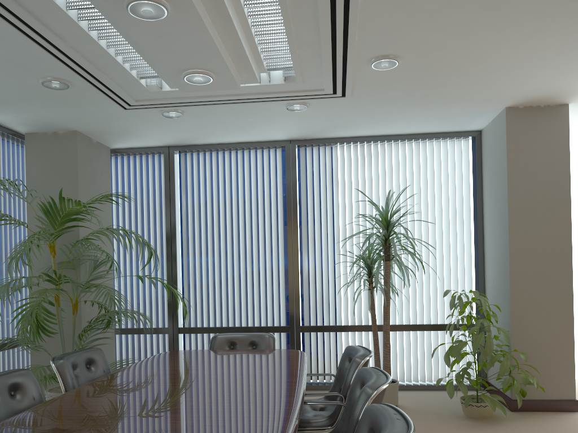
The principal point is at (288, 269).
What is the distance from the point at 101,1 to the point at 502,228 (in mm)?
4207

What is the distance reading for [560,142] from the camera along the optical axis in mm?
4918

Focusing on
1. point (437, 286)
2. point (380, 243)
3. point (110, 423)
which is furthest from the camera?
point (437, 286)

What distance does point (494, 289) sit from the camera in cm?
547

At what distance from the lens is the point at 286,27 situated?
320cm

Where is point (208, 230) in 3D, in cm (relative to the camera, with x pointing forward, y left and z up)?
(626, 101, 48)

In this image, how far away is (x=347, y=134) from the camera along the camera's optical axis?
5.84 m

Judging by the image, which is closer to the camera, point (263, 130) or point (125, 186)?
point (263, 130)

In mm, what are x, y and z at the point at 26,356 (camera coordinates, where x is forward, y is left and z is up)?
(5735, 3021, -1006)

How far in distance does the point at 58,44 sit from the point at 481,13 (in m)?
2.76

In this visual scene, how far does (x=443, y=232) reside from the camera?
6007mm

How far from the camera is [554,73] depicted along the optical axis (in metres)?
4.11

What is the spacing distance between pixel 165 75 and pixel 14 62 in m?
1.10

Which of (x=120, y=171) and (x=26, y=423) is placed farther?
(x=120, y=171)

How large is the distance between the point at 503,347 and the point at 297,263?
2454 millimetres

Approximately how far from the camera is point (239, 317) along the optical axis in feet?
20.3

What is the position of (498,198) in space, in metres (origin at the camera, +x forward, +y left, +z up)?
(5.26, -2.21, 0.75)

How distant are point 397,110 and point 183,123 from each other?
222 centimetres

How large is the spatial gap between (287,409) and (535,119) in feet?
13.3

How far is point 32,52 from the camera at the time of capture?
349 cm

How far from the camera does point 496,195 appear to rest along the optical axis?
5.32m

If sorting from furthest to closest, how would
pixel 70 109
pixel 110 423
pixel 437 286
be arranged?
pixel 437 286
pixel 70 109
pixel 110 423

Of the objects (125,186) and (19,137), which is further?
(125,186)
